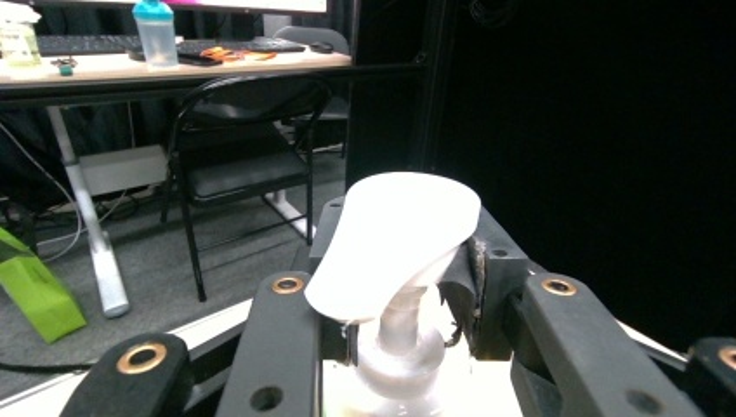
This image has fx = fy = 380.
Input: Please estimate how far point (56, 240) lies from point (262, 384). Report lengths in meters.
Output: approximately 1.91 m
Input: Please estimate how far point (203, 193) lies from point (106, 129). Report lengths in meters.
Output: approximately 0.91 m
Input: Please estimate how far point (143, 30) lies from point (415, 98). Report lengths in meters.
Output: approximately 0.84 m
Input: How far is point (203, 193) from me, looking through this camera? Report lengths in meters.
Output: approximately 1.07 m
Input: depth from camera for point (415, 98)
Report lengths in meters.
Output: approximately 1.34 m
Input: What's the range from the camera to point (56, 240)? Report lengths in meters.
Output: approximately 1.50 m
